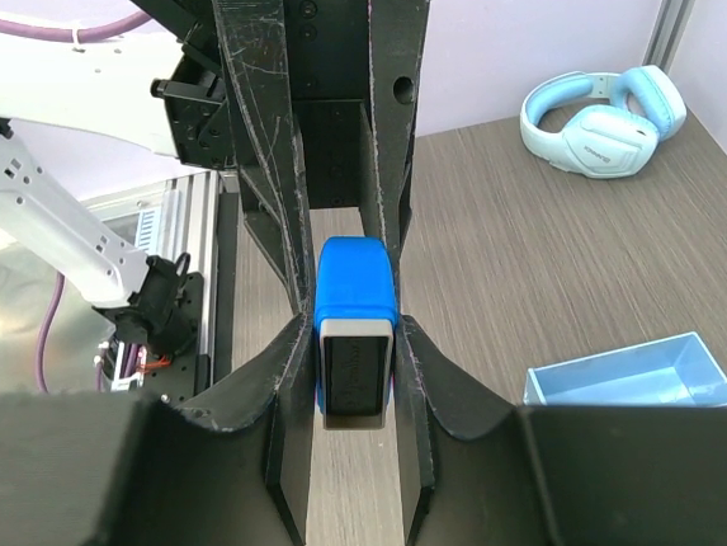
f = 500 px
lens-to-surface at [399, 89] distance: 6.8 in
the surface at [465, 160] depth from viewpoint: 29.5 in
the surface at [229, 250] depth estimate: 29.0 in
sensor-to-surface at [605, 221] distance: 25.4 in
the surface at [399, 89] / the surface at [60, 365] distance: 26.9 in
the surface at [442, 389] z-depth: 3.5 in
the surface at [60, 365] depth (from camera): 26.5 in
